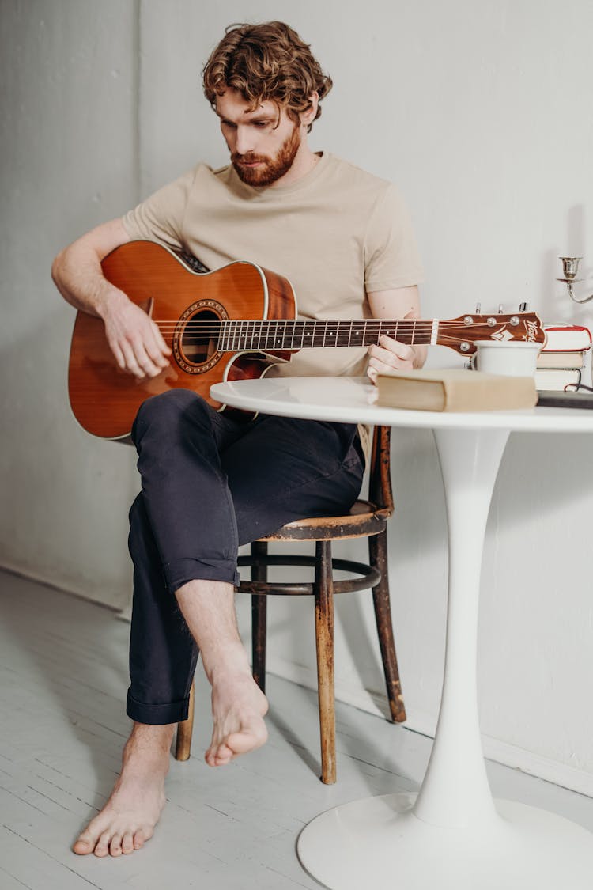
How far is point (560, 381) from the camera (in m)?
1.53
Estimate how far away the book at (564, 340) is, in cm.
153.9
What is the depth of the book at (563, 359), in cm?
153.4
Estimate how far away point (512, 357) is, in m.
1.32
